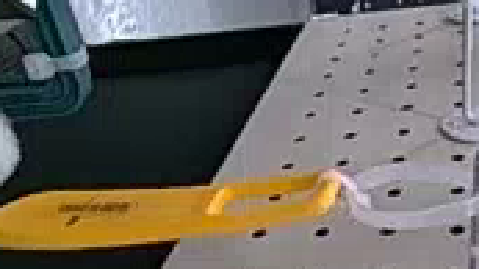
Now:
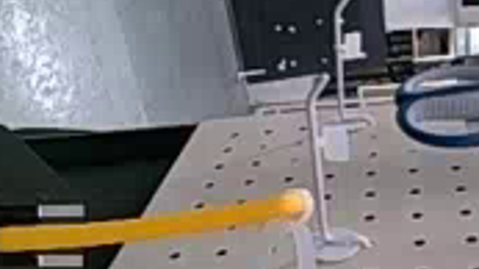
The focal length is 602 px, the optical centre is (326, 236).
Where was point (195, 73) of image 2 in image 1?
[267, 15]
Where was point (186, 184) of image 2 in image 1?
[303, 76]
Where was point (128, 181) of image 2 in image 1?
[234, 81]
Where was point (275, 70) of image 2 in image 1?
[348, 12]
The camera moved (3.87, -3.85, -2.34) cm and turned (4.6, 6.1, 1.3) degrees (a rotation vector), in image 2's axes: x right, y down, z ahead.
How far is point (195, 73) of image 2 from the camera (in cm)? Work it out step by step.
Same point in image 1: (267, 15)
Lens distortion: small
Without the rotation = (267, 15) rotated by (-4.6, -6.1, -1.3) degrees = (199, 67)
Shift in y = 67 - 73 = -6 px, too small to triangulate
Depth ≈ 389.4 cm
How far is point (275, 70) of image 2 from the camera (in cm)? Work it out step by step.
Same point in image 1: (348, 12)
Lens distortion: small
Without the rotation = (348, 12) rotated by (-4.6, -6.1, -1.3) degrees = (280, 65)
Shift in x = 280 - 275 = 5 px, too small to triangulate
Depth ≈ 447.2 cm
